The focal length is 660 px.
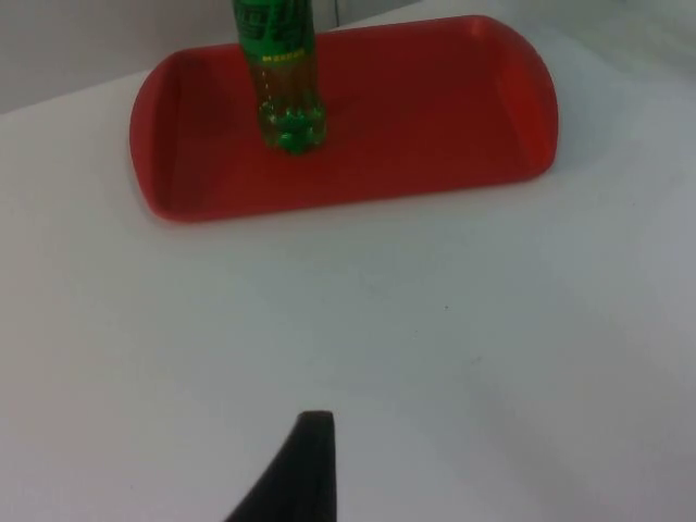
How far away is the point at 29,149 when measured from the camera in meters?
0.65

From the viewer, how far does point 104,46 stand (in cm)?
68.8

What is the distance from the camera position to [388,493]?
1.337 feet

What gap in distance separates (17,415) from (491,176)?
1.333 ft

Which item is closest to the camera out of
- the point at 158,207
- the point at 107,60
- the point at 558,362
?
the point at 558,362

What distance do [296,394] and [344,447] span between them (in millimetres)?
52

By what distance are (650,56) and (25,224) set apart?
0.62 m

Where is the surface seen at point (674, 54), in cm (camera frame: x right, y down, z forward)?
(32.6, -22.1, 68.1)

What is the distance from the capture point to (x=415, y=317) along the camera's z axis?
49.1cm

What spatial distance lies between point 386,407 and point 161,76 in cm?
41.0

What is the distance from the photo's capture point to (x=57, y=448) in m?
0.44

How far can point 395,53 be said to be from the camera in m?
0.70

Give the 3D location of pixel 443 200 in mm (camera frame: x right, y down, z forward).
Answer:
(77, -62, 568)

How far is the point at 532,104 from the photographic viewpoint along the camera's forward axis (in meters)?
0.61

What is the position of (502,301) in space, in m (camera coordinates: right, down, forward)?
(0.112, 0.021, 0.495)

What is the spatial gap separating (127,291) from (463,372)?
0.872ft

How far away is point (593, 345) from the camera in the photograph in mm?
466

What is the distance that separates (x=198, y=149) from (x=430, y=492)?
1.255 feet

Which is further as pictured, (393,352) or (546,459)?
(393,352)

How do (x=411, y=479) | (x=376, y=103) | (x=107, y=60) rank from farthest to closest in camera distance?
(x=107, y=60)
(x=376, y=103)
(x=411, y=479)

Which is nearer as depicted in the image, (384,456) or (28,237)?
(384,456)

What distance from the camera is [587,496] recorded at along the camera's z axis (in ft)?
1.31

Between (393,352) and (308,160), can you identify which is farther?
(308,160)
